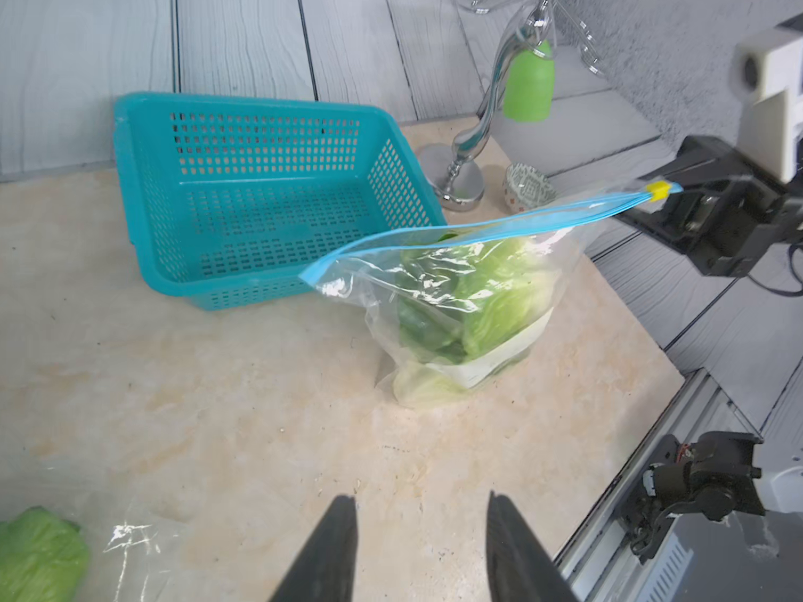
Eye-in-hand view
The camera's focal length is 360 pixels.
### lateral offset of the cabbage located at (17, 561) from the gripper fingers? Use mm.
267 to the left

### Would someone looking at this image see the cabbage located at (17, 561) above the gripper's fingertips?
no

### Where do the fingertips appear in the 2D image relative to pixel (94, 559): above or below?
above

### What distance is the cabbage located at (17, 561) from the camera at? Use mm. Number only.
241

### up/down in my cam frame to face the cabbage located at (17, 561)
down

